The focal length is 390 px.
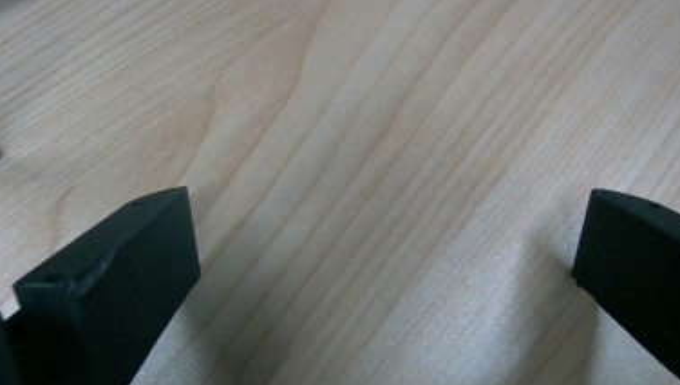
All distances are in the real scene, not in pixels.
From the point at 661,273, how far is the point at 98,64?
0.206 m

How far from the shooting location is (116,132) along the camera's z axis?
0.157m

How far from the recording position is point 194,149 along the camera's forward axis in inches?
5.97

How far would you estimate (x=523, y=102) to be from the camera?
0.500 feet

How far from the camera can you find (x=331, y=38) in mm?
172

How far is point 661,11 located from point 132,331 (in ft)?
0.752

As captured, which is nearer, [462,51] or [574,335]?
[574,335]

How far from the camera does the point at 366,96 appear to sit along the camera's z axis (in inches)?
6.19

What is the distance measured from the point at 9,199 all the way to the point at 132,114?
0.053 m

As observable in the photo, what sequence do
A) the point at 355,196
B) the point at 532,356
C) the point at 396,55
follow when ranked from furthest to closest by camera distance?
the point at 396,55 → the point at 355,196 → the point at 532,356

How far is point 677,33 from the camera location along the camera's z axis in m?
0.163

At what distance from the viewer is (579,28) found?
6.58 inches

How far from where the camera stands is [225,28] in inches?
7.01

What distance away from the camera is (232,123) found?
0.156 metres

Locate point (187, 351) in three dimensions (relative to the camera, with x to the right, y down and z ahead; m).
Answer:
(-0.047, 0.049, 0.122)

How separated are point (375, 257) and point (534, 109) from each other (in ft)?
0.283

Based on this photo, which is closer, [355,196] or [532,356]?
[532,356]

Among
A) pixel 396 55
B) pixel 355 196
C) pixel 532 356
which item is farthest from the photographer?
pixel 396 55

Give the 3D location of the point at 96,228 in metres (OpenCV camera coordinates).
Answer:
(-0.047, 0.007, 0.077)

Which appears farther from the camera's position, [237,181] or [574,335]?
[237,181]

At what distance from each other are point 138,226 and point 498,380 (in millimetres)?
105

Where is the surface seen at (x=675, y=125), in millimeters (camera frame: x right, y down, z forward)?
(127, -25, 144)
